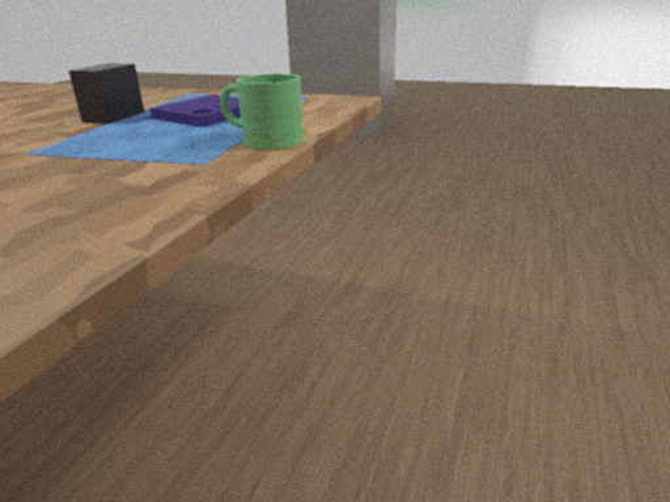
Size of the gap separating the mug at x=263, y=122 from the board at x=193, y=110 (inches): 2.8
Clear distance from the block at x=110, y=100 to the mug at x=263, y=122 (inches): 8.5
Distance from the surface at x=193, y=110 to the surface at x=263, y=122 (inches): 8.2
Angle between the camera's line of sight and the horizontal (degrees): 27
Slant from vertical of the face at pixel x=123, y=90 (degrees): 0
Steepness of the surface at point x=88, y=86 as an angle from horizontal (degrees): 90
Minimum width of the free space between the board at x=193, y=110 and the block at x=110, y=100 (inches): 1.7
